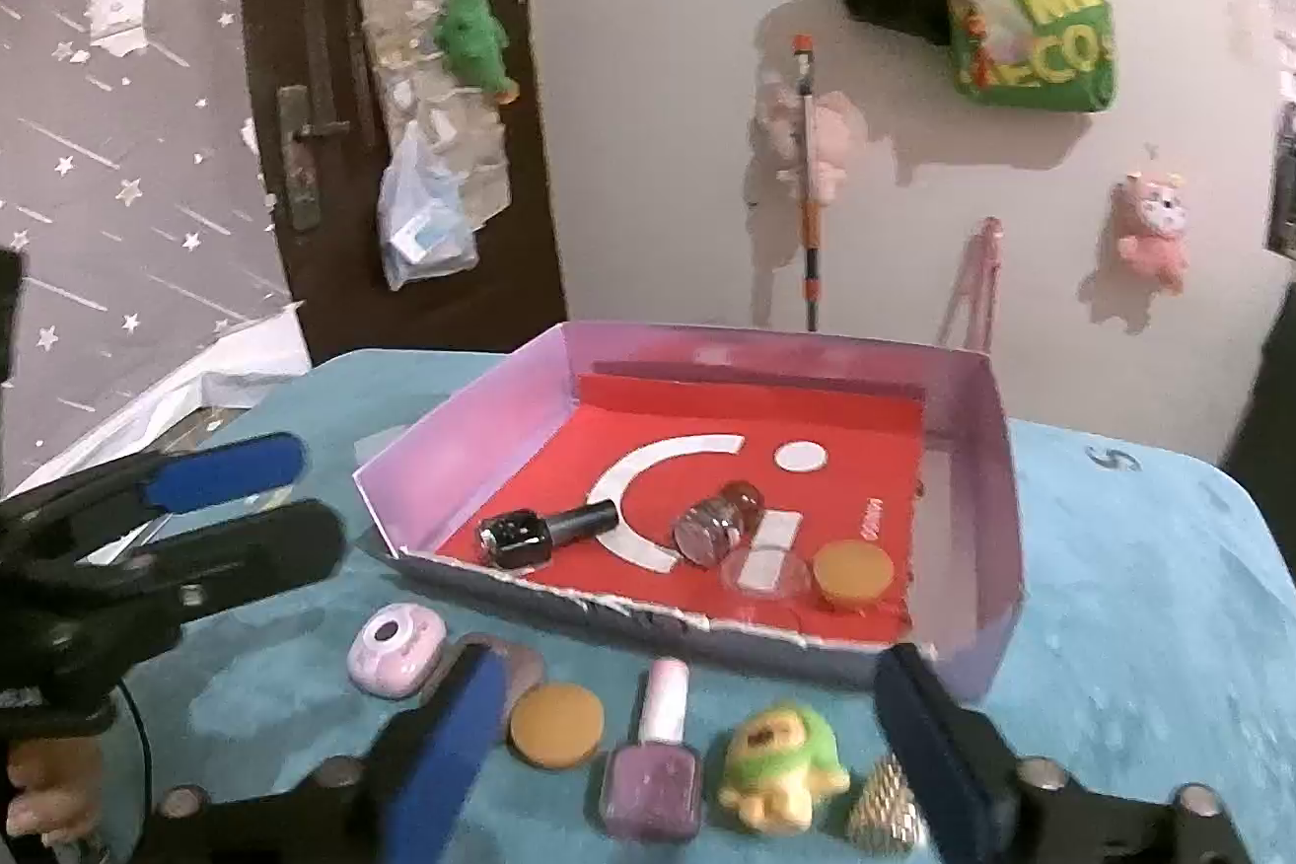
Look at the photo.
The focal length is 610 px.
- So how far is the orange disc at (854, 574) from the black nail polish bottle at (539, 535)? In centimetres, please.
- About 16 centimetres, straight-line.
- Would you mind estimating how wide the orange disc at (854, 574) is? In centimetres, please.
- It measures about 4 centimetres.
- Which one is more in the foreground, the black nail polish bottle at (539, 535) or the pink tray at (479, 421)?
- Going with the black nail polish bottle.
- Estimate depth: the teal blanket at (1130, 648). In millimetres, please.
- I'd say 229 millimetres.
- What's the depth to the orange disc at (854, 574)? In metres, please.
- Maybe 0.27 metres.
